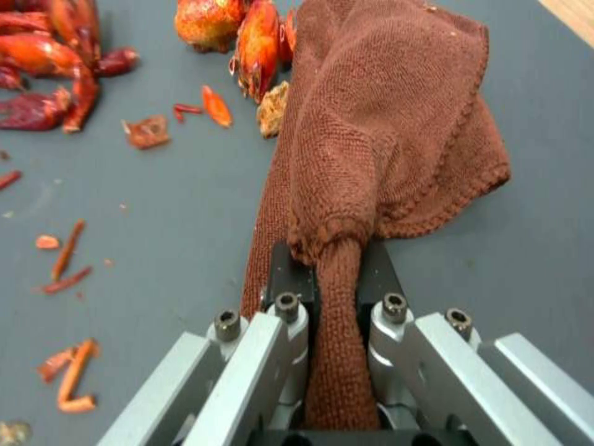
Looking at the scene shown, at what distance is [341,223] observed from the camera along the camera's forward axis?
10.4 cm

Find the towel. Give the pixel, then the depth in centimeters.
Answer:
(377,142), 13.2 centimeters

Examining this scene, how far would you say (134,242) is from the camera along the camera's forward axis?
0.129 metres

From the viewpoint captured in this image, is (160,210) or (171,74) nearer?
(160,210)

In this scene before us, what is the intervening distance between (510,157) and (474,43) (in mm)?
53

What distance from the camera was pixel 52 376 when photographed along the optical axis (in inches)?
4.09

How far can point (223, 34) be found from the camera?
7.26 inches

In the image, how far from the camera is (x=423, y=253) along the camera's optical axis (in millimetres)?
136

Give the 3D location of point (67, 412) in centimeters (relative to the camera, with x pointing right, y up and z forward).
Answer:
(-7.7, -4.7, 10.0)

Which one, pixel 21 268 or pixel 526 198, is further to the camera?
pixel 526 198

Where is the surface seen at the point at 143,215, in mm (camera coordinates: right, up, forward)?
(-69, 3, 135)

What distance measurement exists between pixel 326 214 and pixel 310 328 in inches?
1.18

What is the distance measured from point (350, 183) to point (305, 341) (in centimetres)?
4.7

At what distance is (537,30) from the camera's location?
22.8cm

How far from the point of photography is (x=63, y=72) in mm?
166

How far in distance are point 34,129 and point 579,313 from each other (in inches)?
10.41

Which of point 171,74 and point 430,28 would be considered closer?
point 430,28

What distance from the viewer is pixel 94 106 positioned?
0.164m
